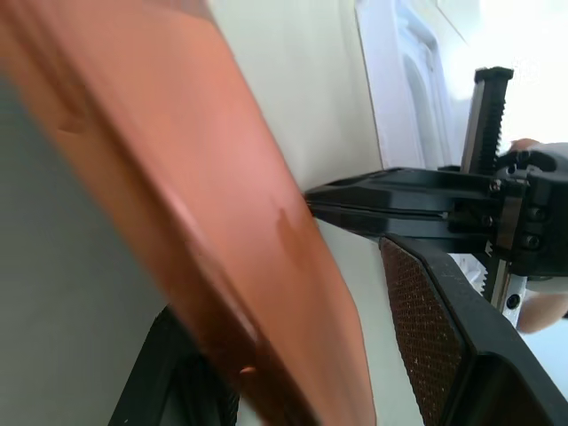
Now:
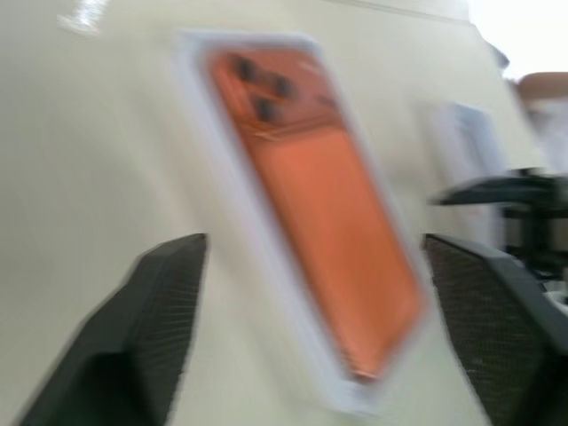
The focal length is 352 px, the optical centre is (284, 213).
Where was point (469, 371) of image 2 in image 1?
on the gripper
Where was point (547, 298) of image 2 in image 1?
on the gripper
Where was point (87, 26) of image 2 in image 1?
out of view
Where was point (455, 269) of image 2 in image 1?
on the gripper
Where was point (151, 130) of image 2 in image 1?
out of view
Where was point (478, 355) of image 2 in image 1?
on the gripper
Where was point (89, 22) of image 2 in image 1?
out of view
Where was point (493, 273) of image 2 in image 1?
on the gripper
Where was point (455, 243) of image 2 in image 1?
on the gripper
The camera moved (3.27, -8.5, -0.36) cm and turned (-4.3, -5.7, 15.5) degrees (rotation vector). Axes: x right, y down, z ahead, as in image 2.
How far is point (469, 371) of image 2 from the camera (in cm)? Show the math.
Same point in image 1: it moves with the camera, so can't triangulate
Depth ≈ 7.7 cm
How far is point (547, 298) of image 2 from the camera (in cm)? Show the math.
Same point in image 1: it moves with the camera, so can't triangulate
Depth ≈ 6.3 cm
